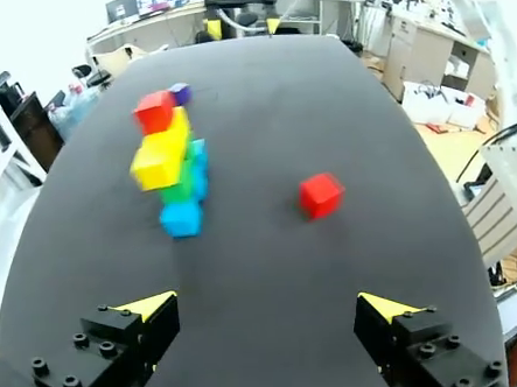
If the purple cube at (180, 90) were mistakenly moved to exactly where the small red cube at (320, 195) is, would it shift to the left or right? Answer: right
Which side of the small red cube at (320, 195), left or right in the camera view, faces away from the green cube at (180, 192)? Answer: right
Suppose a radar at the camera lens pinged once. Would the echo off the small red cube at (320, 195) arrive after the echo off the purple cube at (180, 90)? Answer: no
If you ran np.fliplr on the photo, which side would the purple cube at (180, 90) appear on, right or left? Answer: right
